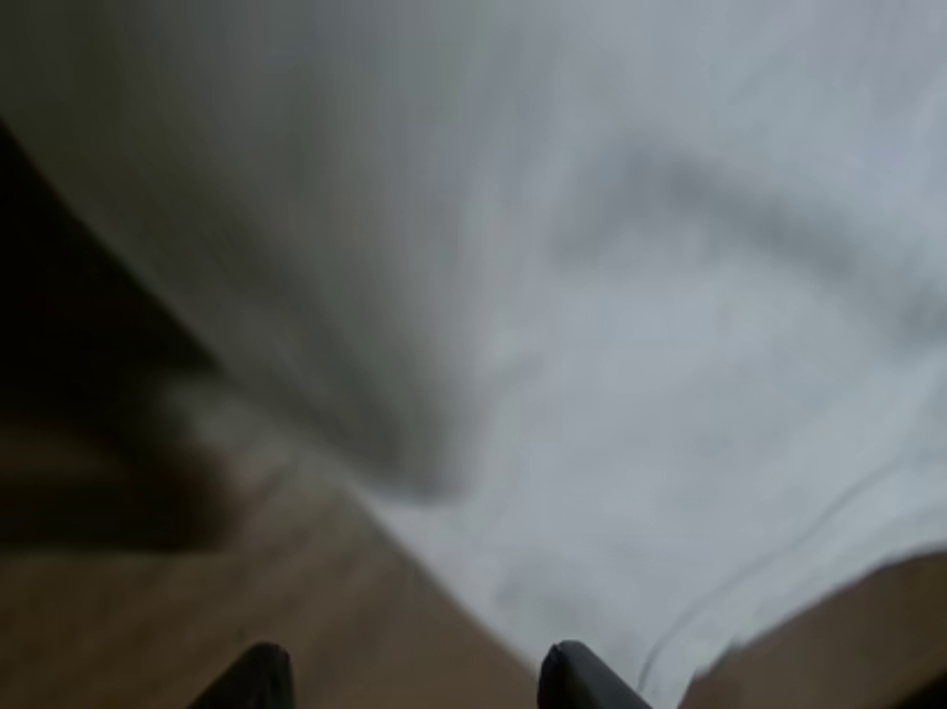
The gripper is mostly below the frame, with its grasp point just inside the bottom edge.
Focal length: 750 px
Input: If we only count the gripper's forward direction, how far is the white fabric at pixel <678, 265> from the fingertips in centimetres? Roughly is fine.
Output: 3cm along the approach axis.
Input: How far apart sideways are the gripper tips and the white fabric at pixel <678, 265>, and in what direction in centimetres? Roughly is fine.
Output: 4cm to the right or so.
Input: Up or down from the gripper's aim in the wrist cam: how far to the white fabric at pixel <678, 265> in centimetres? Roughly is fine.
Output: Around 4cm up, I think.
